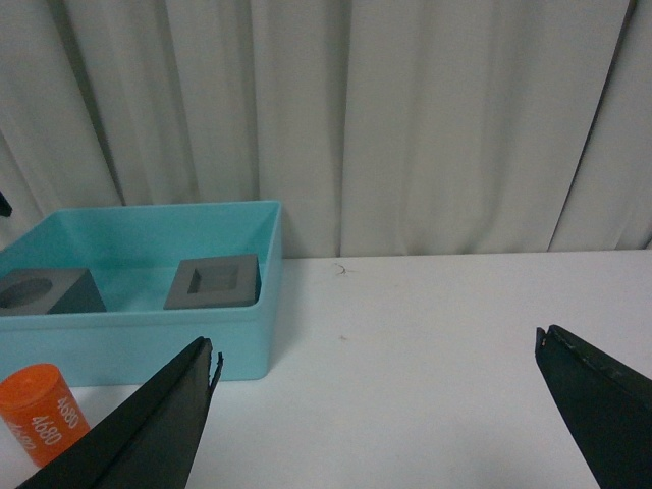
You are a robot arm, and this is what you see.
Fill the blank with left or right so the sentence is correct for the camera view: 'The gripper is not to the ___ of the orange cylinder located at column 42, row 415.'
A. right
B. left
-> B.
Should a rope on the orange cylinder located at column 42, row 415 be pulled rightwards to centre it in the frame?
A. no
B. yes
-> B.
